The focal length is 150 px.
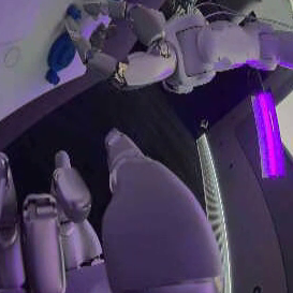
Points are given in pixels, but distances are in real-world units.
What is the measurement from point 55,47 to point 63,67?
0.039 m

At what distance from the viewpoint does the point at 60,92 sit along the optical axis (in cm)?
33.4

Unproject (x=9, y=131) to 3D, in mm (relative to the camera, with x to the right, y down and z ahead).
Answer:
(-254, -37, 192)

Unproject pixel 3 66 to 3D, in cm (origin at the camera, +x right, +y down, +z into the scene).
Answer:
(-15.4, -8.7, 10.5)

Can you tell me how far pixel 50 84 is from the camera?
0.232 metres

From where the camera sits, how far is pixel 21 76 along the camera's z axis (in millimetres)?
145

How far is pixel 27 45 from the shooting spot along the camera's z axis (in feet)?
0.414

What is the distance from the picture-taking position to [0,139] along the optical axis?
17.1 cm

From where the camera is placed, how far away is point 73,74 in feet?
1.025

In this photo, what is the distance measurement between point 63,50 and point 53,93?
5.65 inches

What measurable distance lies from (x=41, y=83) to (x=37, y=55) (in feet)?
0.193

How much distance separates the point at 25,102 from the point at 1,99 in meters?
0.060

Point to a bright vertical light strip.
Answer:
[265, 133]

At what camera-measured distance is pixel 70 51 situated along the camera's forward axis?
0.206 metres

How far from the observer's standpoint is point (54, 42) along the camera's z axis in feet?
0.567
